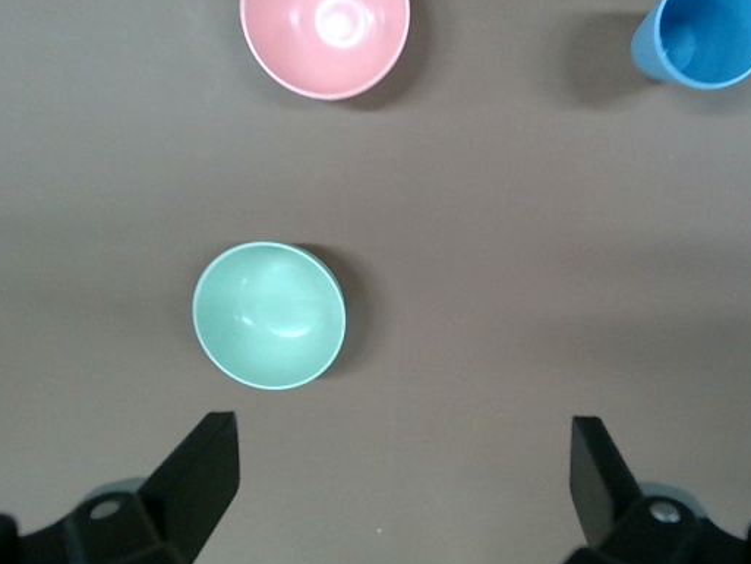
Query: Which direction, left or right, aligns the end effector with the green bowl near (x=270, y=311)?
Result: left
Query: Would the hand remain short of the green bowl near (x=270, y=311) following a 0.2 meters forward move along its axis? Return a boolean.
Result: True
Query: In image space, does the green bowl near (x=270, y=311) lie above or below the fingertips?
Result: Above
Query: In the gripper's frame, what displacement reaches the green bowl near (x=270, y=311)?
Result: Left 0.158 meters; down 0.071 meters; forward 0.381 meters
